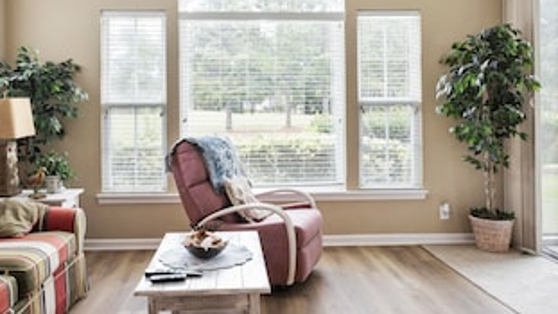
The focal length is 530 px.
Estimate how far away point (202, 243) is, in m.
2.660
